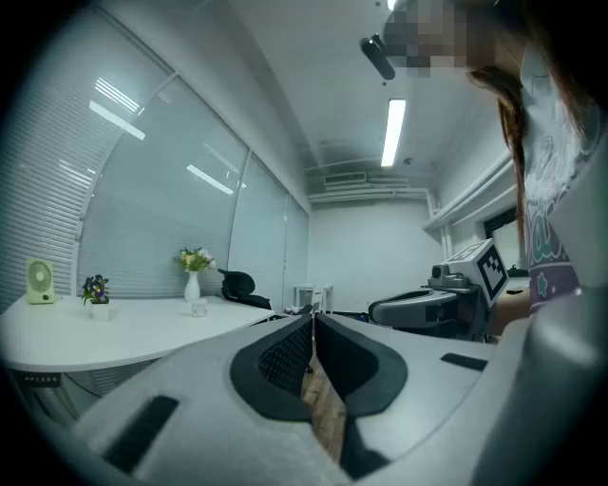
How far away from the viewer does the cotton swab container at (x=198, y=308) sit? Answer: ~53.6 cm
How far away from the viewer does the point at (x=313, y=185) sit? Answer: ~328.5 cm
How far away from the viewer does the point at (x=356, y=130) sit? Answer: ~200.8 cm
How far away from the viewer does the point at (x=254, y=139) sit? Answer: ~143.3 cm
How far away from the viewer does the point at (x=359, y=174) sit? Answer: ~261.3 cm
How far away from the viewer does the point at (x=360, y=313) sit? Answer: ~268.9 cm
